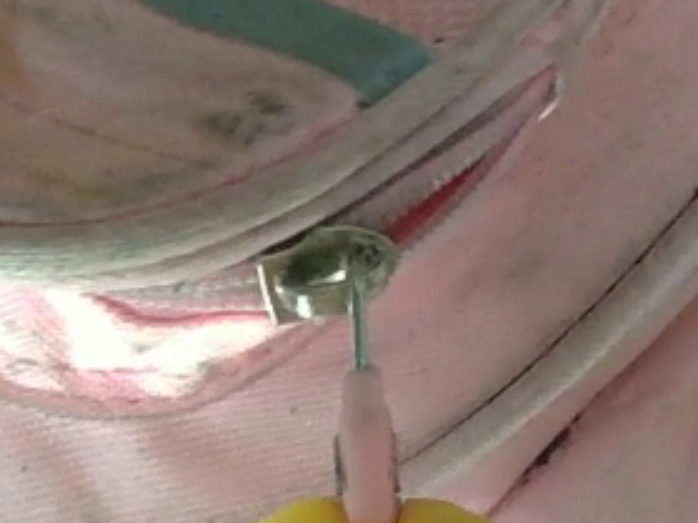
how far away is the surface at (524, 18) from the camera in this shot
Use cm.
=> 11.0 centimeters
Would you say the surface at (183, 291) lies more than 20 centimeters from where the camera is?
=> no
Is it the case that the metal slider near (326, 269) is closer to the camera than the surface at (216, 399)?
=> yes
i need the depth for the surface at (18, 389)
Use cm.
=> 11.6 centimeters
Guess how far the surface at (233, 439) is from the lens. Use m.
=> 0.120 meters
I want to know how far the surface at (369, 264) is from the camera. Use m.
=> 0.100 meters
